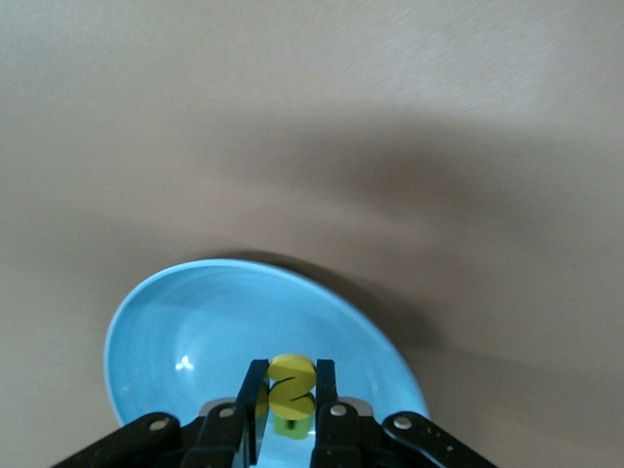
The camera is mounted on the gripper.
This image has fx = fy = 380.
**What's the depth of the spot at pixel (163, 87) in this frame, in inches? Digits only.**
7.5

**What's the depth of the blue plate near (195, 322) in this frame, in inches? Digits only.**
9.1

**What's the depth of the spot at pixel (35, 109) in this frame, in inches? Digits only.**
8.4

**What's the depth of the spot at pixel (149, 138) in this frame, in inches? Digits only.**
7.9

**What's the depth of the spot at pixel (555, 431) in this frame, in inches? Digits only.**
7.8

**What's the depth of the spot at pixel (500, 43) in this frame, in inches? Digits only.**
5.8

